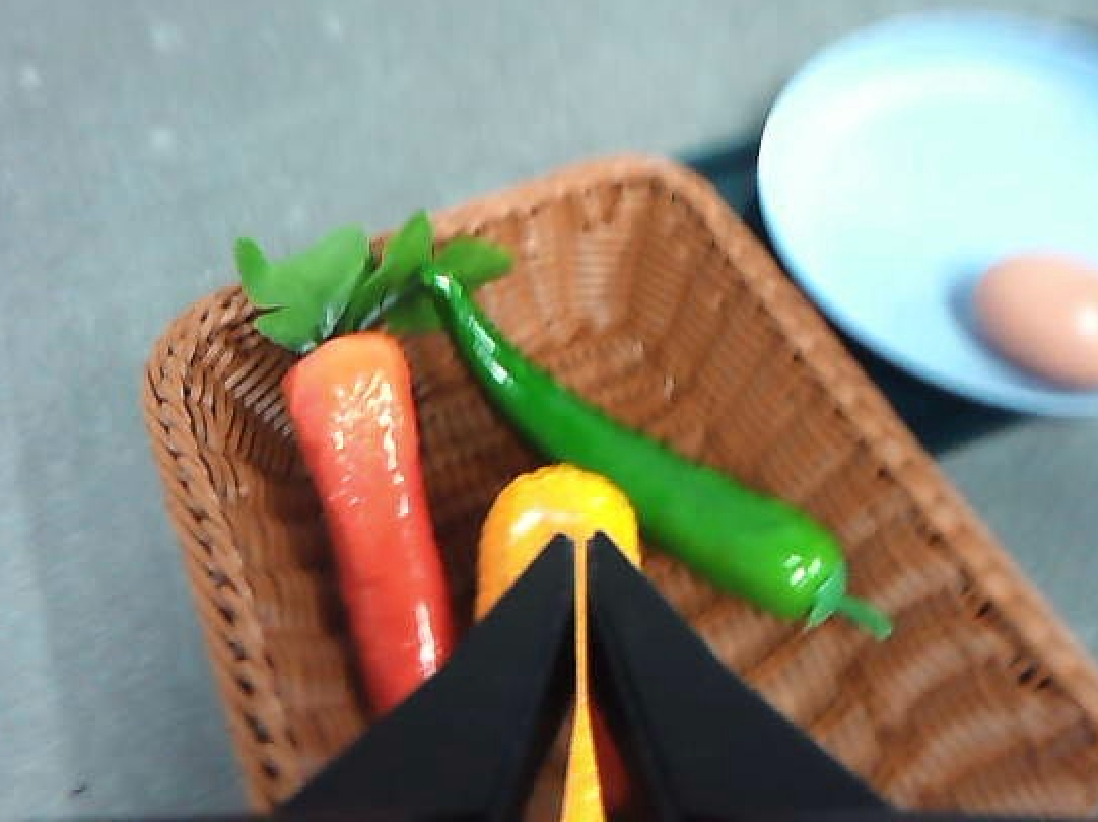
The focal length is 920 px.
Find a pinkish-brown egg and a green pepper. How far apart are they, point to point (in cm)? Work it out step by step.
Pinkish-brown egg: pixel (1056, 315), depth ≈ 33.5 cm
Green pepper: pixel (762, 549), depth ≈ 27.1 cm
Gap in the image plane ≈ 13.7 cm
Depth gap = 33.5 - 27.1 = 6.4 cm
Distance = sqrt(gap in the image plane^2 + depth gap^2) = sqrt(13.7^2 + 6.4^2) = 15.1 cm
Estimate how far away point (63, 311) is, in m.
0.38
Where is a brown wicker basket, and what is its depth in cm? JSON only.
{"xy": [644, 295], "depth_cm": 34.9}
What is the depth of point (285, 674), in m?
0.24
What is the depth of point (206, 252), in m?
0.39
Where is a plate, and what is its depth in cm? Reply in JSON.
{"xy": [942, 143], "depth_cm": 43.0}
